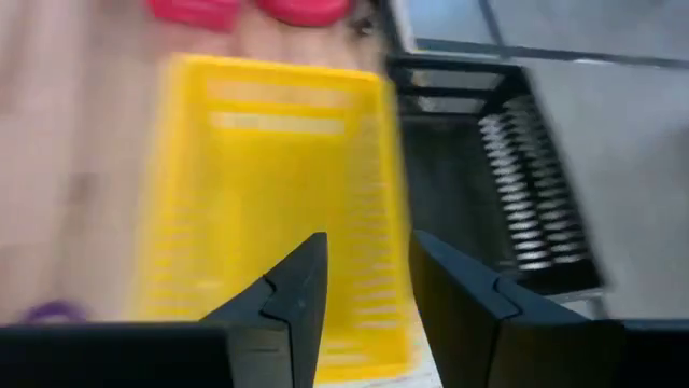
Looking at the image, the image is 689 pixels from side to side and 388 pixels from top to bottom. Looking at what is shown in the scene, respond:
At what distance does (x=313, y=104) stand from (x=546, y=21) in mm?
2261

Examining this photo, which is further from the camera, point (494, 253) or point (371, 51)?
point (371, 51)

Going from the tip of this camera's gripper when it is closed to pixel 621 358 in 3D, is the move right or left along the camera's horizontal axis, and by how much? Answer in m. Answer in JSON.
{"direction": "right", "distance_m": 0.019}

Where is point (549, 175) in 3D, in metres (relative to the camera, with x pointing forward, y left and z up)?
(0.224, -0.132, 0.013)

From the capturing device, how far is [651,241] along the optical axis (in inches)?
59.98

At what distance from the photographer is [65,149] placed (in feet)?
1.08

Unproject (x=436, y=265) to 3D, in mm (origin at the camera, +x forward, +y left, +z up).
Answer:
(83, -22, -17)

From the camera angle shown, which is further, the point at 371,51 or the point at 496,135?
the point at 371,51

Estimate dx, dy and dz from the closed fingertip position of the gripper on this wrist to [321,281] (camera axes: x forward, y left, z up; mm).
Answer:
(-19, 16, -4)

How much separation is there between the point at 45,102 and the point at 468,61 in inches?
15.30

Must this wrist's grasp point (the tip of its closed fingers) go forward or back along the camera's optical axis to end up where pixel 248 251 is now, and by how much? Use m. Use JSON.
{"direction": "forward", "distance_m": 0.117}

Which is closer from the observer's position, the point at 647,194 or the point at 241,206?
the point at 241,206

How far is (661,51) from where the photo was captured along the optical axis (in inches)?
82.24

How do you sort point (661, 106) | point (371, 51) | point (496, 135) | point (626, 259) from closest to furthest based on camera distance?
point (496, 135) → point (371, 51) → point (626, 259) → point (661, 106)

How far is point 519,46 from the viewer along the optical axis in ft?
5.94

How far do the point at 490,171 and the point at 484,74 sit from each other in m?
0.07

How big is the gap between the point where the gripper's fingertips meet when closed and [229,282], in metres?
0.14

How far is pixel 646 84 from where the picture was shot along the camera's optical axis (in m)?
1.93

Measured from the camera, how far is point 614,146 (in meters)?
1.69

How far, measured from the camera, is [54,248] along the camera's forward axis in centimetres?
29.8

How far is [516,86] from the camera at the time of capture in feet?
0.80

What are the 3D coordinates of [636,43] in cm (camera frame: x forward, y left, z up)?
(205.9, -173.4, 89.3)

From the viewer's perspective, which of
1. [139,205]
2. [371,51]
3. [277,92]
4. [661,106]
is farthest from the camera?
[661,106]

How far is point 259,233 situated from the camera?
0.23 m

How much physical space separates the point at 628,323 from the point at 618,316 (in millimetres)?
1742

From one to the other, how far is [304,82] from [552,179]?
16.6 centimetres

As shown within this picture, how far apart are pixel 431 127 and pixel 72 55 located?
37.5 cm
